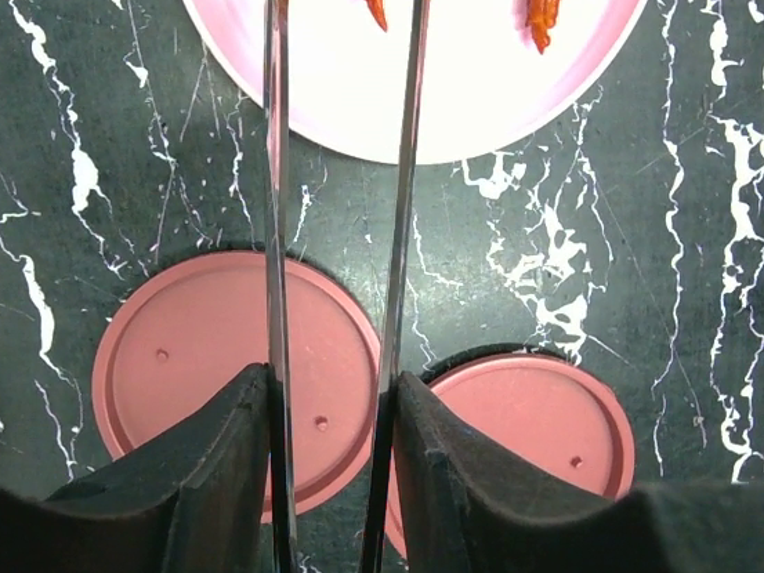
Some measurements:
Operator: If you were aiming the camera, would you swing it right or left to put the food seen at (x=542, y=4) dead centre?
A. right B. left
Robot: A.
Operator: Would the food seen at (x=542, y=4) appear on the right or left if this photo were shown unmirrored?
A. right B. left
Robot: A.
